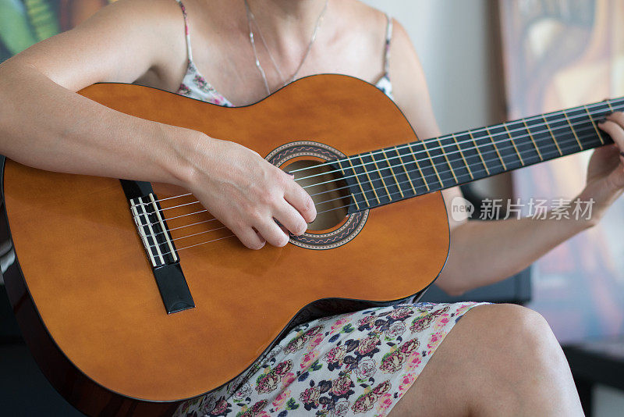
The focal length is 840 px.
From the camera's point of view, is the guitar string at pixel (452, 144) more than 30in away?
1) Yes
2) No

1

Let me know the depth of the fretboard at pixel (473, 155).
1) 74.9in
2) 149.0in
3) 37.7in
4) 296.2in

3

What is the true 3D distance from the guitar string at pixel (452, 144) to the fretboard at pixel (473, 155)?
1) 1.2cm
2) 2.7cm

2

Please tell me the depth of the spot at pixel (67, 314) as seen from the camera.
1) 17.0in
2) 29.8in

2

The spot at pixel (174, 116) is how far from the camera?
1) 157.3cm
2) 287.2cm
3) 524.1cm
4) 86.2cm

4

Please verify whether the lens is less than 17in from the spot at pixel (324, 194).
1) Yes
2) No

2

